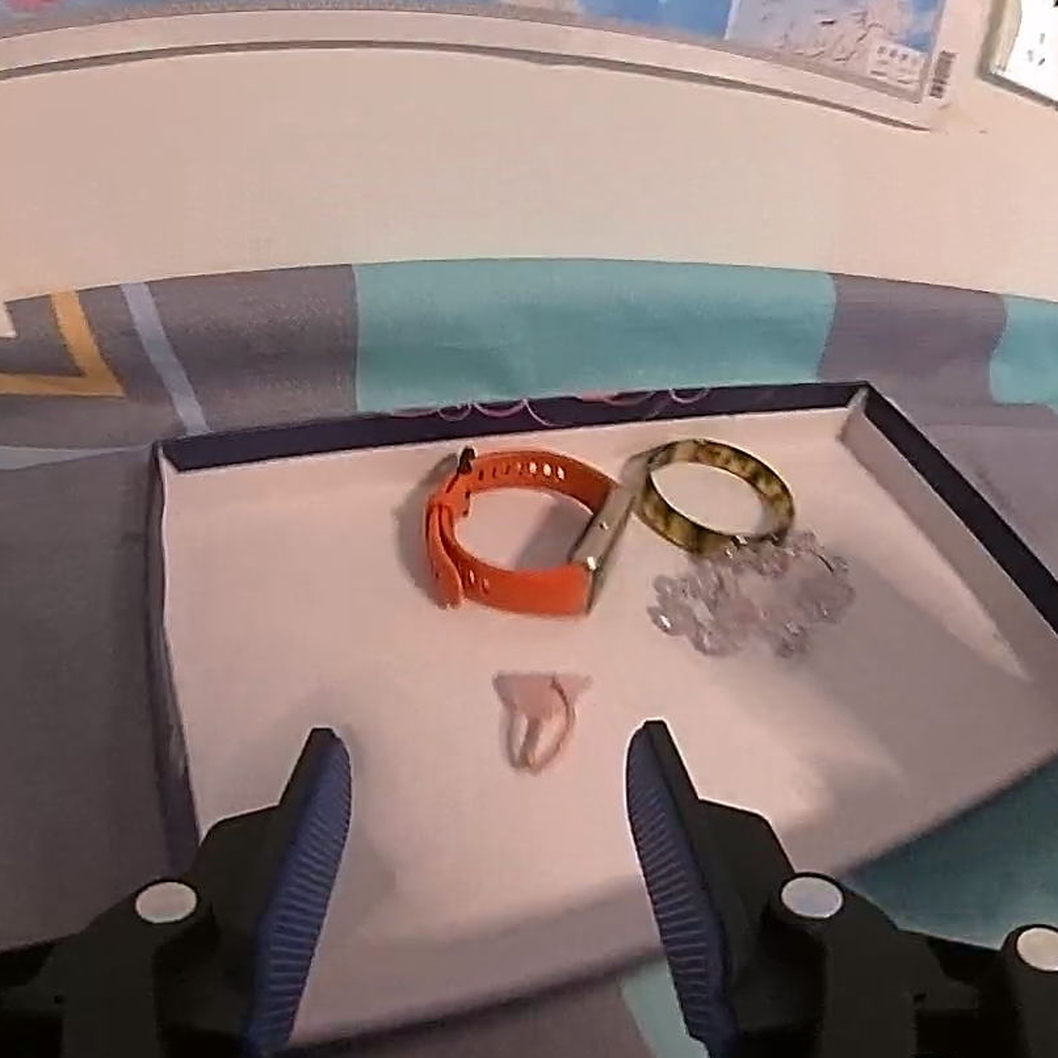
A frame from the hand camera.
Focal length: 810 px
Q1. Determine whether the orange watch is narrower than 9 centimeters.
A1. Yes.

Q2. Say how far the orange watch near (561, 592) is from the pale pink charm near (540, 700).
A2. 3.4 centimeters.

